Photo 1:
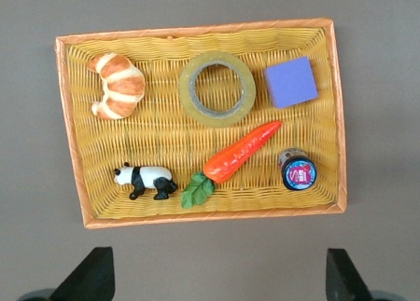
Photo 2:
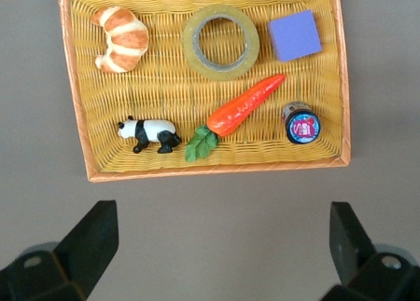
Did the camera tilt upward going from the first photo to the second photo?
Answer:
no
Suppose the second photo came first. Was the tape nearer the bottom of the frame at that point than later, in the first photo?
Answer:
no
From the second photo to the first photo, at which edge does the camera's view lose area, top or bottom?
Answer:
bottom
